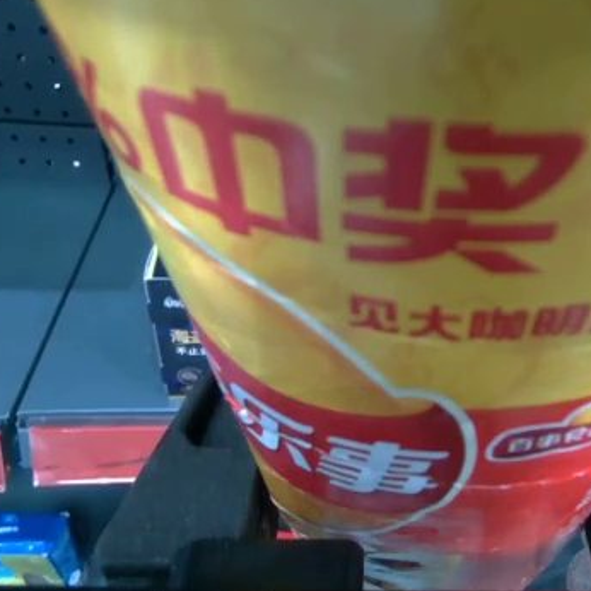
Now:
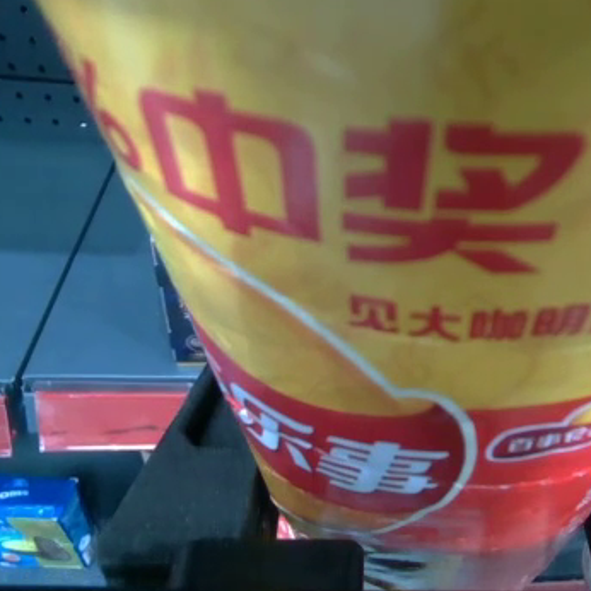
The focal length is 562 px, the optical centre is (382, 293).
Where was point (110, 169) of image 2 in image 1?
[102, 208]
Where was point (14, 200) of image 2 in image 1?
[9, 239]
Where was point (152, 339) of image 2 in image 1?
[145, 374]
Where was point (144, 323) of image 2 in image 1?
[136, 358]
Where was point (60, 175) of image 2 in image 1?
[54, 214]
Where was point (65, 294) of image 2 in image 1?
[59, 331]
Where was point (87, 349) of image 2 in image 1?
[81, 384]
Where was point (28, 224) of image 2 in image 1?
[22, 263]
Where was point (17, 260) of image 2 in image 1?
[12, 298]
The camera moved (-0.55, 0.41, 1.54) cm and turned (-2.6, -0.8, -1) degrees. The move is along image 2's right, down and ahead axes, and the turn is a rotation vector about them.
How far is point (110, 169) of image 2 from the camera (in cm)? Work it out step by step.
Match in image 1: (102, 208)
Lens distortion: small
Corrected for the turn = (102, 208) rotated by (2.6, 0.8, 1) degrees = (111, 178)
Parallax in y = 178 - 169 = 9 px, too small to triangulate
Estimated depth: about 51.3 cm
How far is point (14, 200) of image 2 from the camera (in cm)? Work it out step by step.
Match in image 1: (9, 239)
Lens distortion: small
Corrected for the turn = (9, 239) rotated by (2.6, 0.8, 1) degrees = (19, 207)
Parallax in y = 207 - 200 = 7 px, too small to triangulate
Estimated depth: about 47.2 cm
